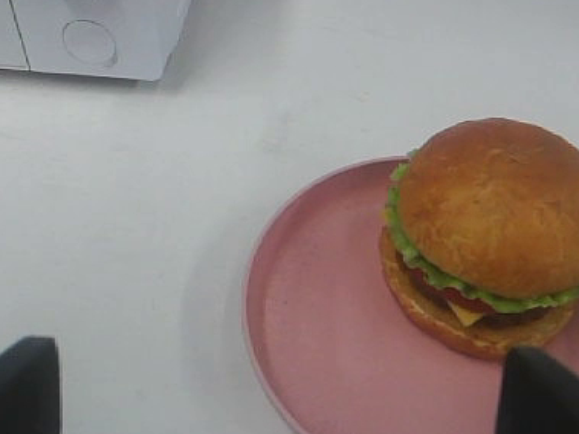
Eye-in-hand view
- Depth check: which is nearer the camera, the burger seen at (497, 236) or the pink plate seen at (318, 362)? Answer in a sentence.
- When the burger seen at (497, 236) and the pink plate seen at (318, 362) are compared by distance to the camera, the closer is the burger.
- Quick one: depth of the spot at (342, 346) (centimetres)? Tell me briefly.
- The spot at (342, 346) sits 39.6 centimetres from the camera.
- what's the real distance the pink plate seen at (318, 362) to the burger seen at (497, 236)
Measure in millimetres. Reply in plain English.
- Straight-line distance, the pink plate seen at (318, 362) to the burger seen at (497, 236): 116 millimetres.
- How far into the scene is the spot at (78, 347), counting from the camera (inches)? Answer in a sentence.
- From the lens, the spot at (78, 347) is about 15.8 inches away.
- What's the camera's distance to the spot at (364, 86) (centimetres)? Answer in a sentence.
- From where the picture was taken, the spot at (364, 86) is about 54.7 centimetres away.
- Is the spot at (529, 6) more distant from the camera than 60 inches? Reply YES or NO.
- NO
